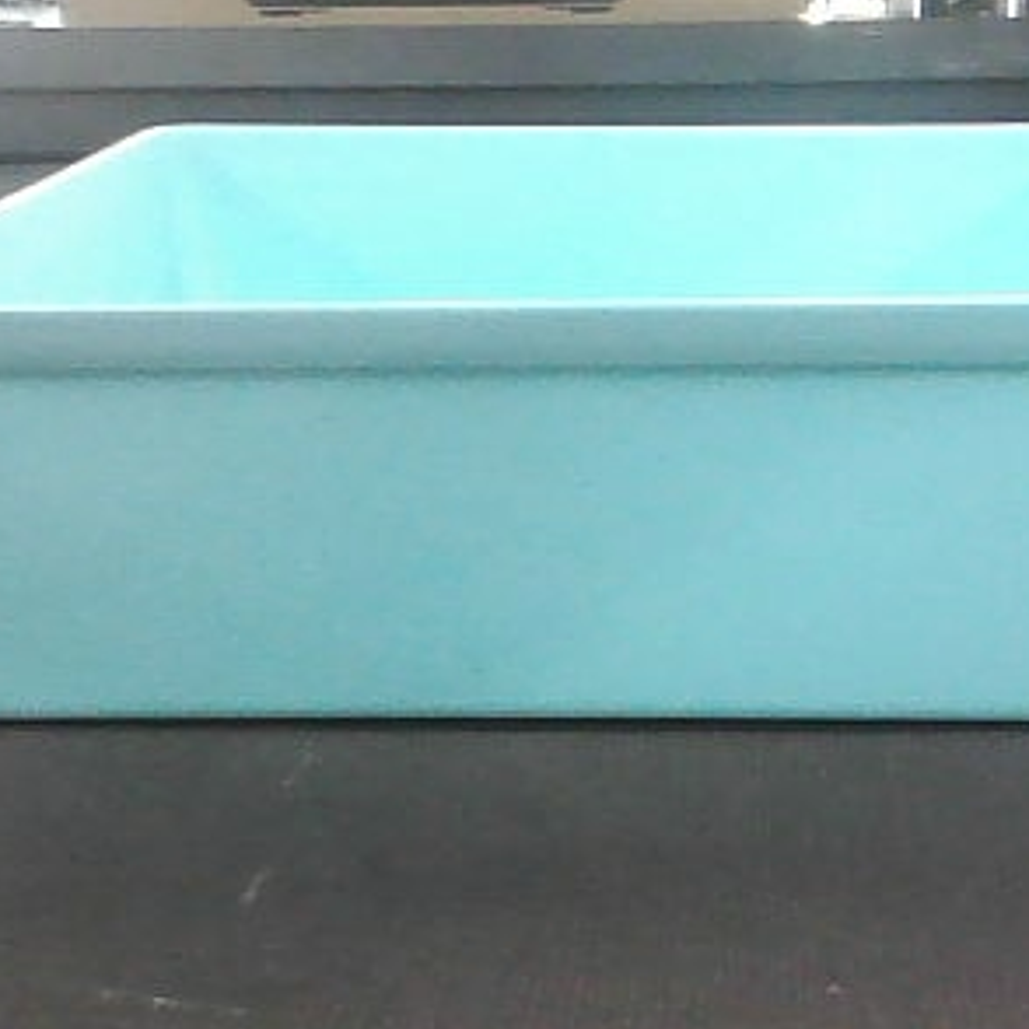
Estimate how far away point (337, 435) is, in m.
0.366
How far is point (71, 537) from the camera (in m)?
0.377
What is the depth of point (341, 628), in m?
0.385
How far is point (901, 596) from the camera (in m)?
0.378
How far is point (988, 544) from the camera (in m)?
0.371
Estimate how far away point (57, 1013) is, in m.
0.304
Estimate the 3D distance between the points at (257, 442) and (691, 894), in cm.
13.3
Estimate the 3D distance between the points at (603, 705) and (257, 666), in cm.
7.9
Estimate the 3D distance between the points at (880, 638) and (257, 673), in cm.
14.1
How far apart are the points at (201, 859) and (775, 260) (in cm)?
31.1
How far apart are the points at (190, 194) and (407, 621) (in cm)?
26.0
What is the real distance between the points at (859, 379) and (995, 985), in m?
0.128
